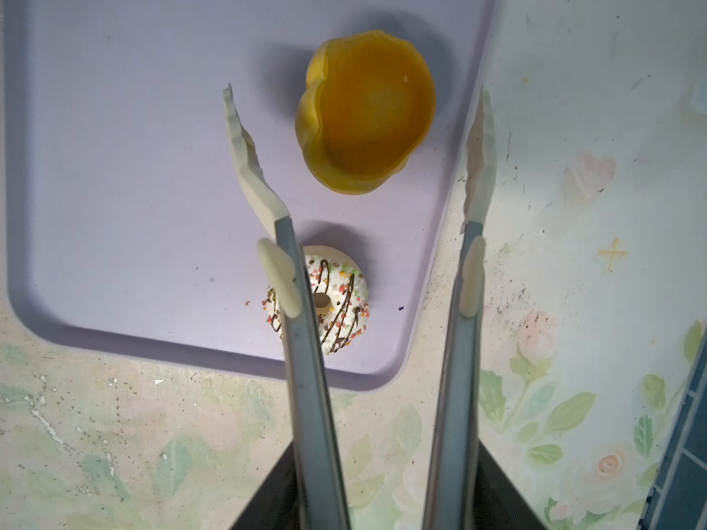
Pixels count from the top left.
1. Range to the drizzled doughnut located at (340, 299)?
7.7 inches
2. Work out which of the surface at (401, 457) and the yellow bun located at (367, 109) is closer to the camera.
the yellow bun located at (367, 109)
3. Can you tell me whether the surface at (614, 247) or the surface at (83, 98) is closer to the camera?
the surface at (83, 98)
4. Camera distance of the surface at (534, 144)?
8.5 inches
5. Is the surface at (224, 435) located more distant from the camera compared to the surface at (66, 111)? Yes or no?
yes
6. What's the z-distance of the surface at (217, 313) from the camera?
9.0 inches
